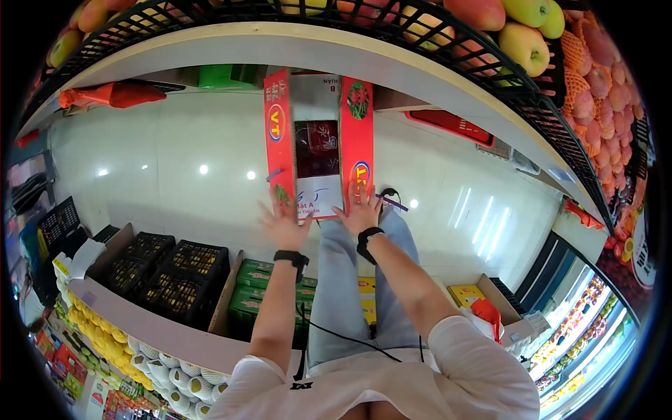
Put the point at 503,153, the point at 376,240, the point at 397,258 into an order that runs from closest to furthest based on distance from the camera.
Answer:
the point at 397,258, the point at 376,240, the point at 503,153

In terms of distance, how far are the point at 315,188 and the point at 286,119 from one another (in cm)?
24.3

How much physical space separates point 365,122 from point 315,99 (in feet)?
0.528

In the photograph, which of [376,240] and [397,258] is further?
[376,240]

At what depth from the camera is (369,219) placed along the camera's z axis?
52.9 centimetres

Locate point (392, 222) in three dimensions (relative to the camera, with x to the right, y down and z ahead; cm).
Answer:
(26.7, 3.3, 97.0)

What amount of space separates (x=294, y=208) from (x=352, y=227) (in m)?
0.153

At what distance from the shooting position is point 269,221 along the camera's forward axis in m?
0.522

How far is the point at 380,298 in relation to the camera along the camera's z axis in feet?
2.222

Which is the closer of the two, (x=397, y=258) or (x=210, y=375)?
(x=397, y=258)

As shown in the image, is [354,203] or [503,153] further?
[503,153]

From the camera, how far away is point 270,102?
0.513 m

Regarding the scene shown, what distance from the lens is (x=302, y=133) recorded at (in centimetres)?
65.4

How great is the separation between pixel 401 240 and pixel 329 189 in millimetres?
427

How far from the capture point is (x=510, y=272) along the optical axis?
4.885 ft

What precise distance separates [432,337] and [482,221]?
122.86 inches

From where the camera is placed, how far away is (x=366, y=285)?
1.217 metres

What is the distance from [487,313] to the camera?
894 millimetres

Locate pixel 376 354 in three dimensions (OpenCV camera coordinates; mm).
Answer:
(99, 328, 424)

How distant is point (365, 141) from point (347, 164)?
106 mm

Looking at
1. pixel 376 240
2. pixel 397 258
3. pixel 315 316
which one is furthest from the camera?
pixel 315 316

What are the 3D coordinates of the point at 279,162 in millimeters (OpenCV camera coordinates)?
(-147, -143, 550)

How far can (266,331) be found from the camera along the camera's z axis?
13.33 inches
